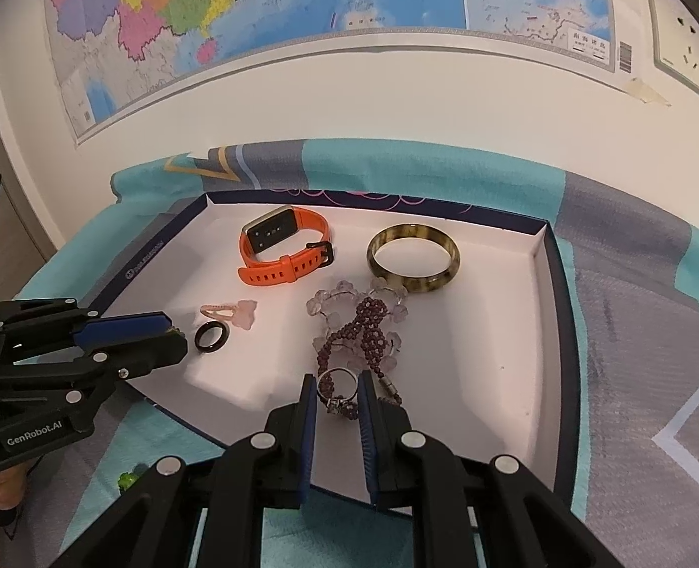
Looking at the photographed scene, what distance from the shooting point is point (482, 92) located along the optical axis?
209 millimetres

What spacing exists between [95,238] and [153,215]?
4.66 inches

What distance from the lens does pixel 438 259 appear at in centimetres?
20.1

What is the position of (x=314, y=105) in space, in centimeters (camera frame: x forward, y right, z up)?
(27.4, -3.3, 18.2)

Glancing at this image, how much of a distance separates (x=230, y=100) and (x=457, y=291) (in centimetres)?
32.2

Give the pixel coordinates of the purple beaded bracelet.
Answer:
(368, 332)

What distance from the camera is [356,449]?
0.120m

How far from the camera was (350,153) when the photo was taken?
0.914 feet

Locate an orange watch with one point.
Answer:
(282, 249)

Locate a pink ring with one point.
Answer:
(232,312)

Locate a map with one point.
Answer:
(282, 12)

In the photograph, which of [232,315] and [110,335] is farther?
[232,315]

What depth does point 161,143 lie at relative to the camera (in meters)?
0.372

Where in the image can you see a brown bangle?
(412, 257)

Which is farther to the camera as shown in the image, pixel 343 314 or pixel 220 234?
pixel 220 234

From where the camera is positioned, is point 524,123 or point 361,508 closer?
point 361,508

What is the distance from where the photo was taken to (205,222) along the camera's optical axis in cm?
27.0

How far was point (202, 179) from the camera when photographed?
0.366 metres

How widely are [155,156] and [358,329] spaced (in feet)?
1.513

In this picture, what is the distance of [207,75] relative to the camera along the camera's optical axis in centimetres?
27.7

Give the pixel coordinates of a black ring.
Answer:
[212, 337]

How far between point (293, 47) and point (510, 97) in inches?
8.10

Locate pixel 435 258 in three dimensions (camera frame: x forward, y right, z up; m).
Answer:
(0.202, 0.058, 0.017)
